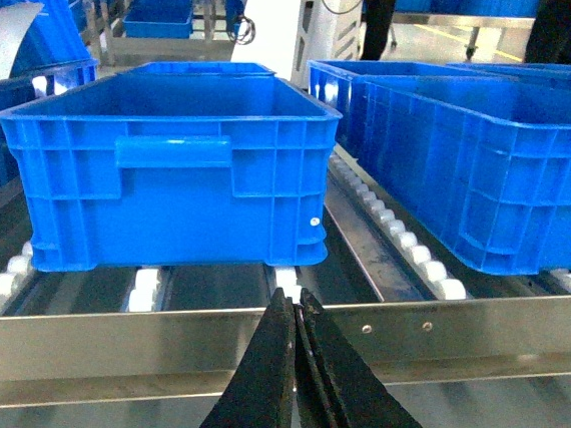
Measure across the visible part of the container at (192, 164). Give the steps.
True size ≈ 28.9 cm
Opposite edges: (19, 169), (328, 161)
Size in pixels = √((328 - 19)² + (169 - 161)²) = 309 px
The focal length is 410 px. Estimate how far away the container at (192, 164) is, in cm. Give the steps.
Distance = focal length · true size / size in pixels = 410 · 28.9 / 309 = 38.3 cm
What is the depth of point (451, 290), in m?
0.417
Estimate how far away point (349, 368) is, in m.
0.073
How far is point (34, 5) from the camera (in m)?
0.677
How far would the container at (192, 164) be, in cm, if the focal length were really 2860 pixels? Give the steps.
Distance = focal length · true size / size in pixels = 2860 · 28.9 / 309 = 267.5 cm
